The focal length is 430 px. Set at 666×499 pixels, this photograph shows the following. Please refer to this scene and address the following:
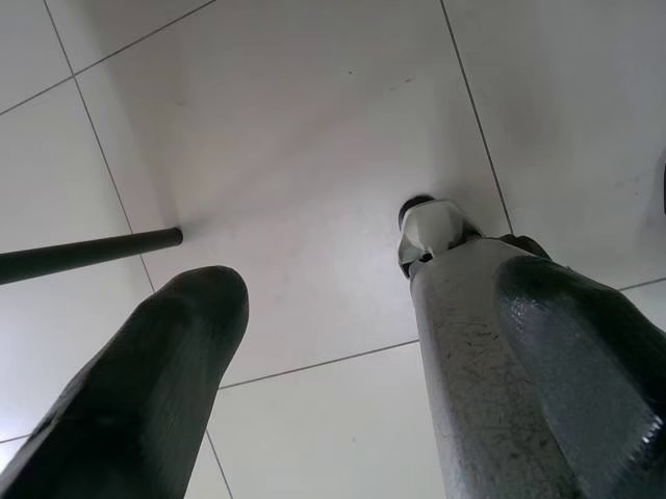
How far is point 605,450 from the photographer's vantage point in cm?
6.5

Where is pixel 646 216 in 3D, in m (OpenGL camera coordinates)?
(0.388, 0.039, -0.520)

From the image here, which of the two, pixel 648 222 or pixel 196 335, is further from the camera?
pixel 648 222

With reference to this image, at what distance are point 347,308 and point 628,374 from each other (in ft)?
1.846

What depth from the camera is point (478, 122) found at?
0.538 metres

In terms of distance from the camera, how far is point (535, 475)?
0.087 metres

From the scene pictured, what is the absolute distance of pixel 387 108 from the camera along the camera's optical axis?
1.818 ft

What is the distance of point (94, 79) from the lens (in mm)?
642

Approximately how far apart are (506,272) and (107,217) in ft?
2.290

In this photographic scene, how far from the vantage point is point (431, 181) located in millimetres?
557

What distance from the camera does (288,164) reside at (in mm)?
596

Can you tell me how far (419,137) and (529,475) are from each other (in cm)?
50.7

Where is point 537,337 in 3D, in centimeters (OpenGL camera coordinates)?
(3.9, -1.7, -8.2)

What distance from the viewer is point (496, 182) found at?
1.784ft

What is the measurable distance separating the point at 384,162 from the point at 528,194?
0.191 metres

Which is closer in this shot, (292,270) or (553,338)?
(553,338)

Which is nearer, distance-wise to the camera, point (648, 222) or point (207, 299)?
point (207, 299)

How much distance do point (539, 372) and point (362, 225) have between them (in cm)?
51.1

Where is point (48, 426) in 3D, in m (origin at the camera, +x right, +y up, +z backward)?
(-0.040, -0.025, -0.058)

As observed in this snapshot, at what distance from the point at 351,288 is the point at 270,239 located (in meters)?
0.140

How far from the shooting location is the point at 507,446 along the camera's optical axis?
0.096m
